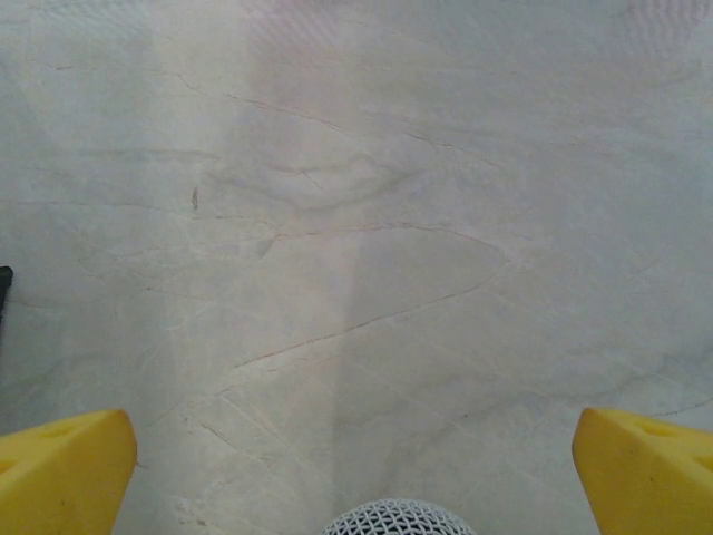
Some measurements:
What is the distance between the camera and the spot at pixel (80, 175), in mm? roughly 199 mm
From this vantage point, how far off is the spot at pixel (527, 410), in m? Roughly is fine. roughly 0.15 m
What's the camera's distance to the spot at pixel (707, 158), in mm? roughly 236 mm
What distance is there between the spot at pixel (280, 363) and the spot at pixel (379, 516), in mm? roughly 63 mm
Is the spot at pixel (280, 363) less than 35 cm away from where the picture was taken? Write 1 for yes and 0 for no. 1
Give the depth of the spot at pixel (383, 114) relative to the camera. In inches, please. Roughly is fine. roughly 9 in
